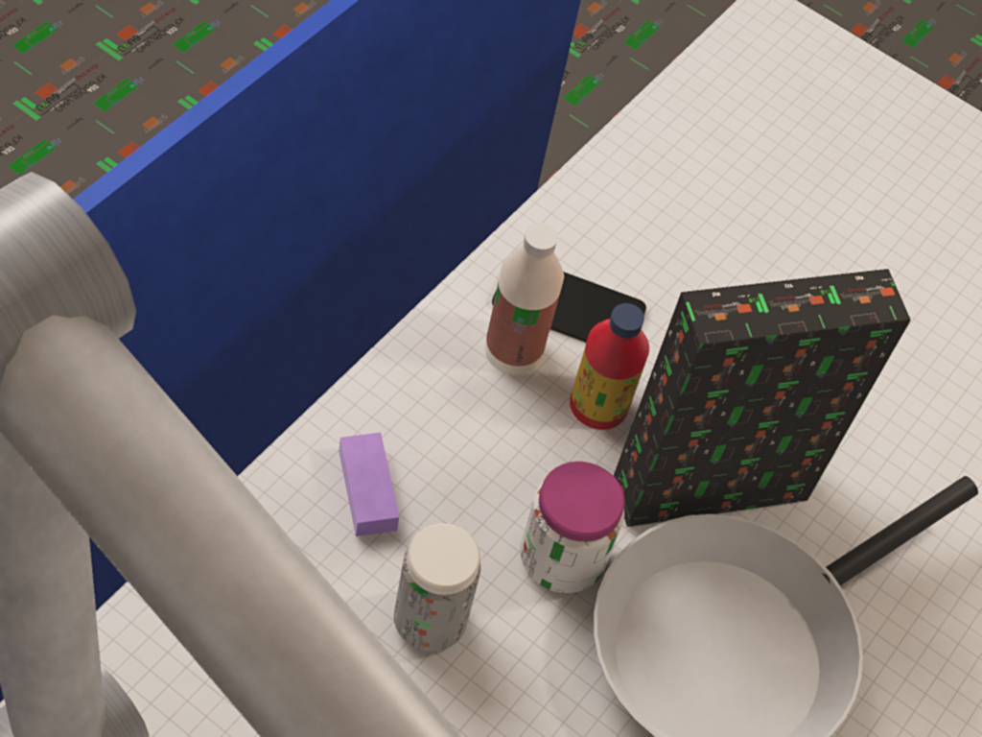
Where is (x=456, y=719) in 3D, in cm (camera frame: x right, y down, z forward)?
(-2.9, 30.1, 142.8)

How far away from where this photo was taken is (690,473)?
58.72 inches

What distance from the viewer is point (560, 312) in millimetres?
1675

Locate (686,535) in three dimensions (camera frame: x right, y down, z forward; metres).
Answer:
(0.179, 0.153, 1.524)

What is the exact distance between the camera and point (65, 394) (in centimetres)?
71.9

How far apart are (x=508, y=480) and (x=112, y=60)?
5.688ft

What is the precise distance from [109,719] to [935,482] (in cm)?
83.8

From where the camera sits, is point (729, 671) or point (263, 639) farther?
point (729, 671)

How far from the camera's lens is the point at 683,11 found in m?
3.271

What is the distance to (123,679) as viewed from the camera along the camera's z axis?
55.51 inches

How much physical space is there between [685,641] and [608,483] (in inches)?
6.58

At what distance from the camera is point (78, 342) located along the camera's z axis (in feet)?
2.389

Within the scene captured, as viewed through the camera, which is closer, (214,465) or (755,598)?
(214,465)

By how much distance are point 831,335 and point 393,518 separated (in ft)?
1.403

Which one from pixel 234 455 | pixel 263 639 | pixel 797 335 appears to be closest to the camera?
pixel 263 639

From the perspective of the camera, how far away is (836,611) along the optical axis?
1.495 m

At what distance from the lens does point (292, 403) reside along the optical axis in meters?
2.225

